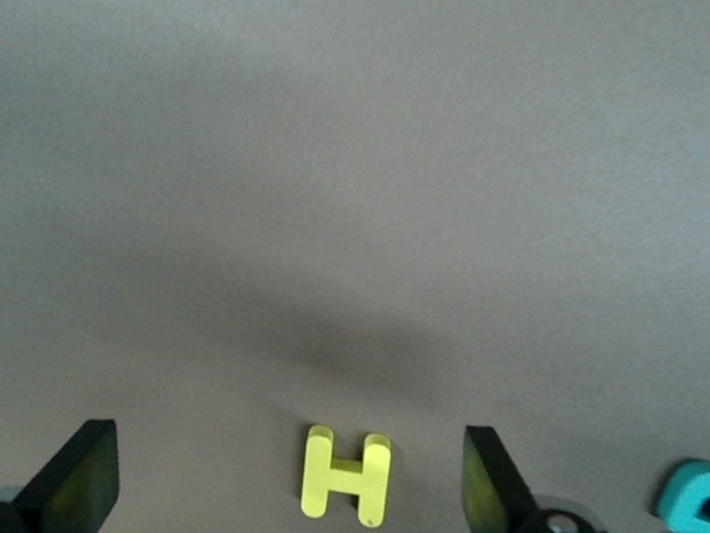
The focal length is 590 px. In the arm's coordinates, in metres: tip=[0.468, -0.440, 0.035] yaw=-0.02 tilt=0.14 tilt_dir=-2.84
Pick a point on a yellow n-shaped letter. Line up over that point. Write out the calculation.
Yellow n-shaped letter: pixel (329, 474)
Going straight down, the gripper lands at: (315, 392)
Gap right in the picture: about 0.006 m
Gap up in the picture: about -0.026 m
Picture right, in the arm's axes = (cos(yaw), sin(yaw)) = (cos(-0.02), sin(-0.02)) = (1.000, -0.020)
Picture up, in the arm's axes = (-sin(yaw), cos(yaw)) = (0.020, 1.000)
Move = gap right * picture right + gap up * picture up = 0.006 * (1.000, -0.020) + (-0.026) * (0.020, 1.000) = (0.005, -0.026) m
New position = tip + move = (0.468, -0.440) + (0.005, -0.026) = (0.473, -0.466) m
Length of the move = sqrt(0.005^2 + (-0.026)^2) = 0.026 m
Already lined up (within 0.02 m)? 0.026 >= 0.02, so no
